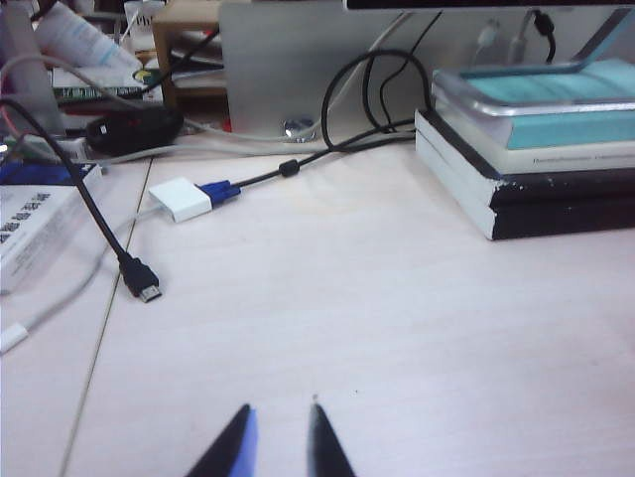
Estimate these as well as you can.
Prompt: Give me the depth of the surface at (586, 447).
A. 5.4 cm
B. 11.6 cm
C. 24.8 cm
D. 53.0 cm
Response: C

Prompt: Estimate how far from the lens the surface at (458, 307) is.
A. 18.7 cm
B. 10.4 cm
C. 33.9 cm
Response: C

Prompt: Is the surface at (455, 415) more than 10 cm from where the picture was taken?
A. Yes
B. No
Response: A

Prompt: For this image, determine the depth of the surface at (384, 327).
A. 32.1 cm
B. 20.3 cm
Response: A

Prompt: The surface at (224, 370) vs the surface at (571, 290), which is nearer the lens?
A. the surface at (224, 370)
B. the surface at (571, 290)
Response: A

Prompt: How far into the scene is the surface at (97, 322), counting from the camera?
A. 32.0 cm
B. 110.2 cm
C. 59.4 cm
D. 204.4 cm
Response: A

